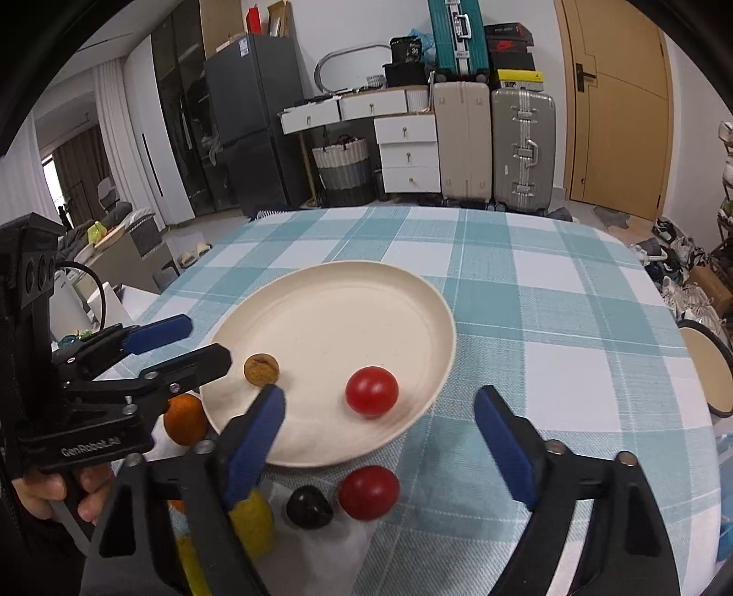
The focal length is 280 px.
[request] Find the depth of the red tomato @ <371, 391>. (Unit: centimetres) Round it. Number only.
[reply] 17
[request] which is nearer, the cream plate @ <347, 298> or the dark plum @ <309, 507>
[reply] dark plum
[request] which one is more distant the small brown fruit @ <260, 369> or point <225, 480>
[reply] small brown fruit @ <260, 369>
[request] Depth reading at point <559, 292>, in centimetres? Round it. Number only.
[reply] 26
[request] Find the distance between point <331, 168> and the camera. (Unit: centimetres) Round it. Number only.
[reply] 173
